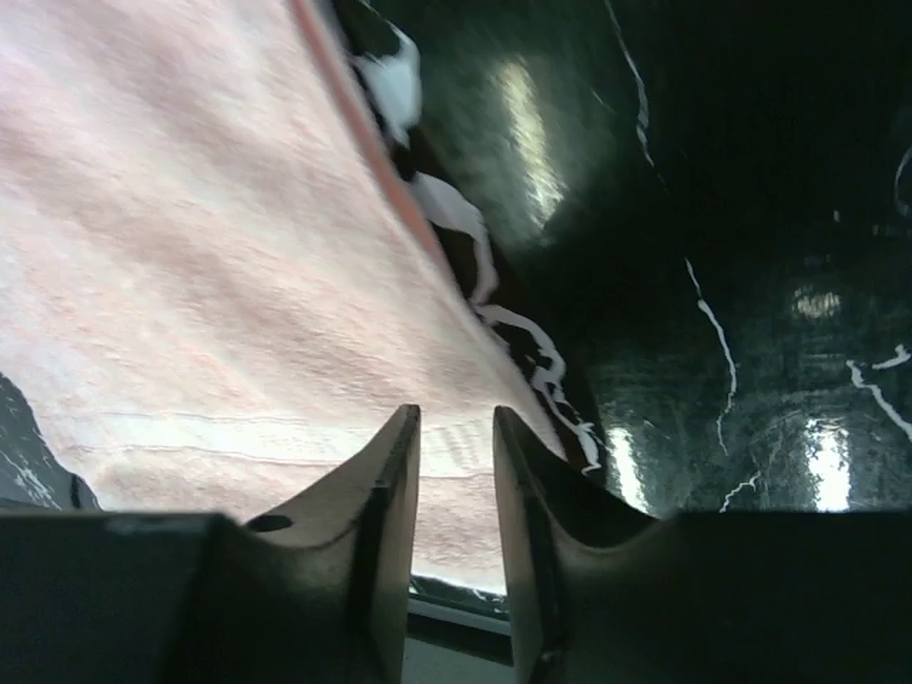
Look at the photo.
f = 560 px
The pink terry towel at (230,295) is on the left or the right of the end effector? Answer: Left.
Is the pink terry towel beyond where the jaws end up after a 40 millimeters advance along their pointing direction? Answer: Yep.
